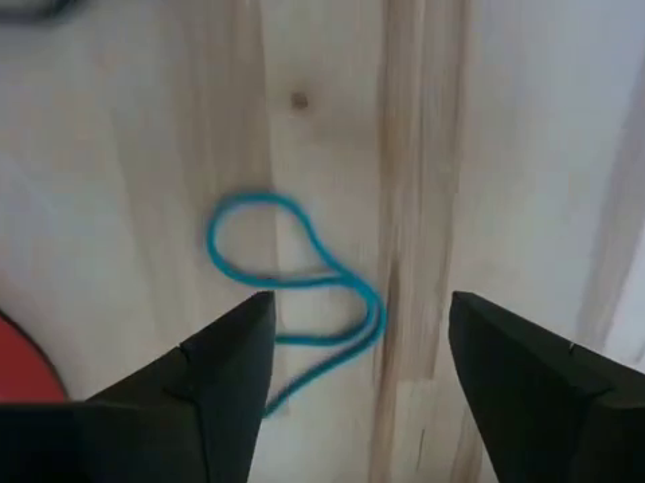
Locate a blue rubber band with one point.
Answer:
(292, 285)

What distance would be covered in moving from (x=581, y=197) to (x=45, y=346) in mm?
188

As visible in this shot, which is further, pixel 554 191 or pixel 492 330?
pixel 554 191

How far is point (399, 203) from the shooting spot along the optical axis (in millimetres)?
138

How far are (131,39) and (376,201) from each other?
3.19 inches

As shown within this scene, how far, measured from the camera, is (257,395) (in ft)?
0.290

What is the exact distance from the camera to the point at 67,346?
14.9 centimetres

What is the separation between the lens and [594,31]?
12.2cm

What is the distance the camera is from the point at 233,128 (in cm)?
12.3

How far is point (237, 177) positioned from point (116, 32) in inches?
1.87

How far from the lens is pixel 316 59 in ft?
0.386

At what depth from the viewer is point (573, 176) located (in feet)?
0.461

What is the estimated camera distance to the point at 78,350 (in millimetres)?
150

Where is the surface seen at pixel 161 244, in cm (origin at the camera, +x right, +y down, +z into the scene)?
(-5.0, 0.1, 13.6)

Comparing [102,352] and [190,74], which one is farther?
[102,352]

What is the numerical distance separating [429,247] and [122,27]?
0.109 m

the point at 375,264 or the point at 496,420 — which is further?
the point at 375,264

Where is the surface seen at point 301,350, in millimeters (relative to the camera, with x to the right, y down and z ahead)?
(-7, 40, 159)
